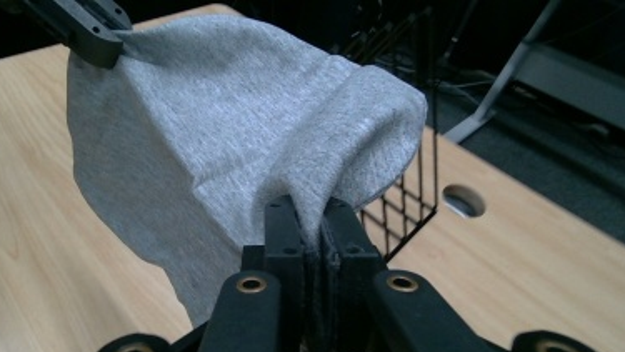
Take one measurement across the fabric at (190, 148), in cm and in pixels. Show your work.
True span ≈ 15.8 cm
Opposite edges: (98, 215), (325, 53)
Span in the image = √((325 - 98)² + (215 - 53)²) = 279 px
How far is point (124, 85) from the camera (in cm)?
17.6
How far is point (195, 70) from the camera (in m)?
0.178
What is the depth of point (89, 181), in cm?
21.3
